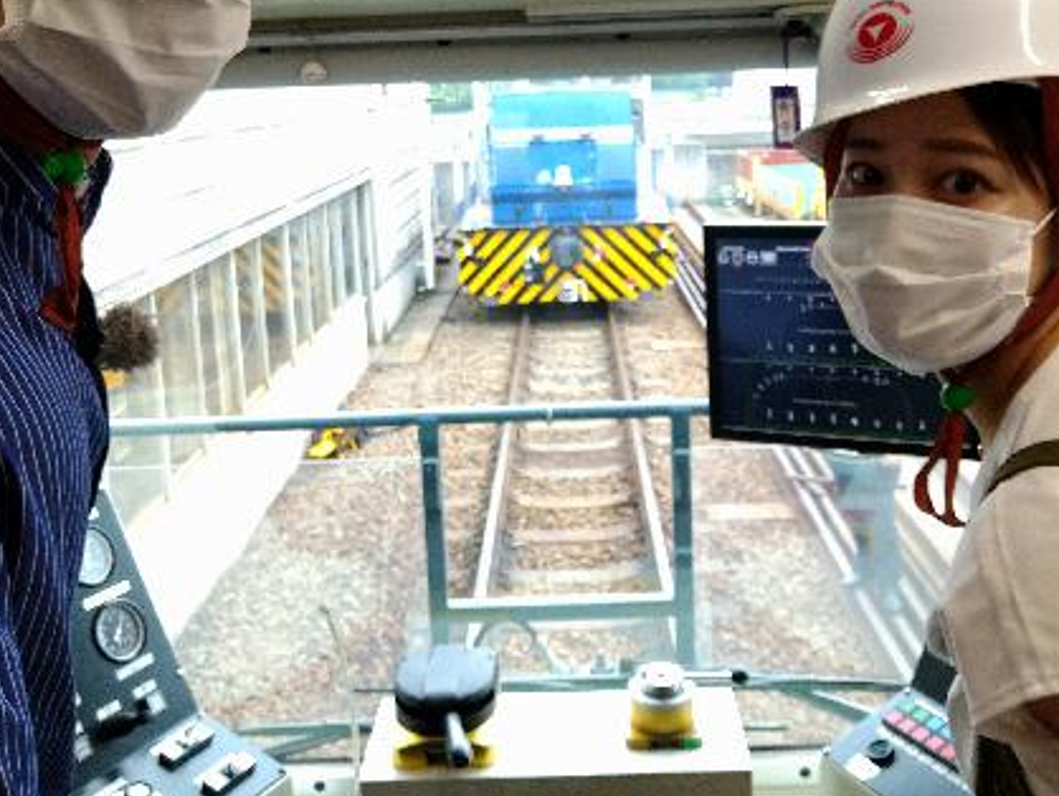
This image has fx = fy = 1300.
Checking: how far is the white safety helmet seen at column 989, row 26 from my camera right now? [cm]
81.3 centimeters
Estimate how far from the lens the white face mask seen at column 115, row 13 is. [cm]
75.1 centimeters
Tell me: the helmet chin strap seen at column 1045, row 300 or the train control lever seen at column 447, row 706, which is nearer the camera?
the helmet chin strap
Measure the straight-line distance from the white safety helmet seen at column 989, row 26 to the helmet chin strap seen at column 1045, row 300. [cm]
17.6 centimeters
